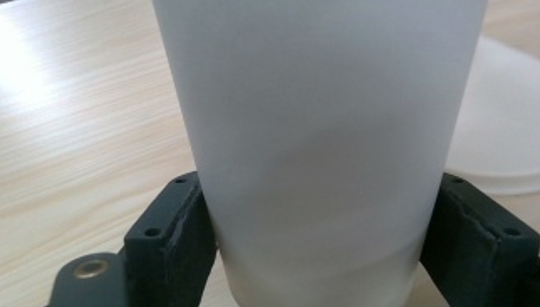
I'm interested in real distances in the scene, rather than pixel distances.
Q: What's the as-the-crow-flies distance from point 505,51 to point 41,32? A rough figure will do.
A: 39 cm
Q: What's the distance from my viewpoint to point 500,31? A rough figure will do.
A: 24 cm
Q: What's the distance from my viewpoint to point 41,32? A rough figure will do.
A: 35 cm
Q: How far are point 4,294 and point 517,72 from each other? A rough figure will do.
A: 28 cm
